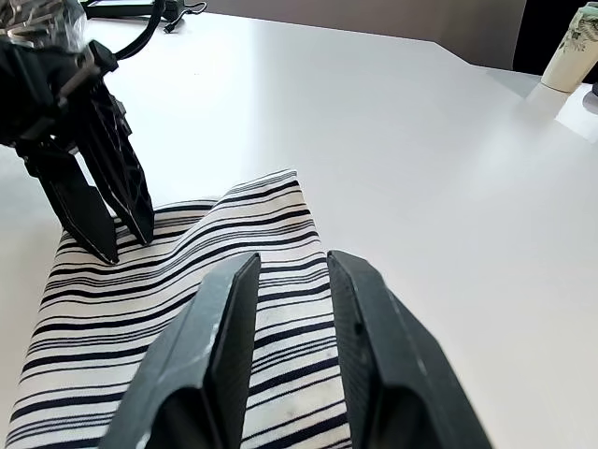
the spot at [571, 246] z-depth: 25.9 centimeters
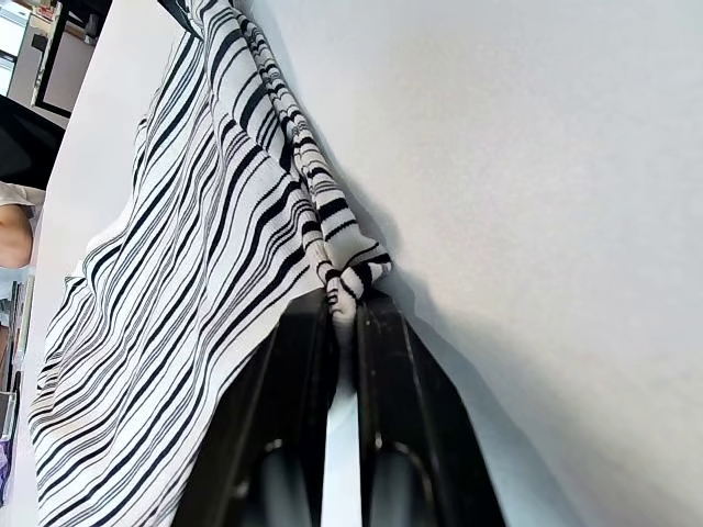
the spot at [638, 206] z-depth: 6.6 centimeters
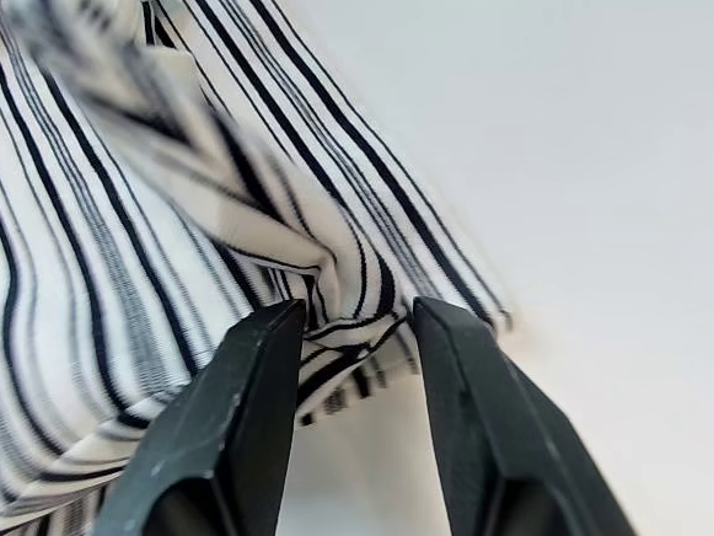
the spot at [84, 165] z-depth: 14.1 centimeters
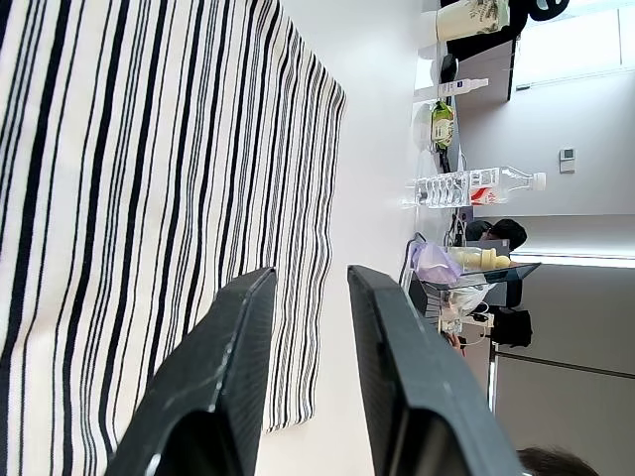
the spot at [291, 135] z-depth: 24.0 centimeters
